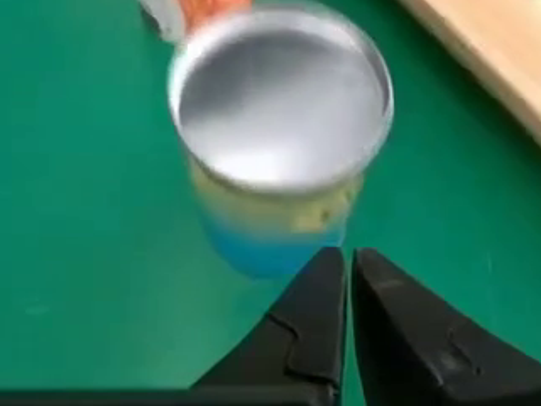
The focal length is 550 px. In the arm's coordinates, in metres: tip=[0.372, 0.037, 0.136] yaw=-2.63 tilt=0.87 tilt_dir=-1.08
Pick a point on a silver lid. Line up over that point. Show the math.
Silver lid: at (281, 102)
Going straight down, the gripper lands at: (324, 389)
Error right in the picture ~ -0.018 m
Error up in the picture ~ 0.065 m
Picture right, in the arm's axes = (cos(yaw), sin(yaw)) = (cos(-2.63), sin(-2.63)) = (-0.872, -0.490)
Picture up, in the arm's axes = (-sin(yaw), cos(yaw)) = (0.490, -0.872)
Move = error right * picture right + error up * picture up = -0.018 * (-0.872, -0.490) + 0.065 * (0.490, -0.872) = (0.048, -0.048) m
Target = tip + move = (0.372, 0.037) + (0.048, -0.048) = (0.420, -0.011) m
Distance to move = sqrt(0.048**2 + (-0.048)**2) = 0.068 m
Lined up already (within 0.02 m)? 0.068 >= 0.02, so no
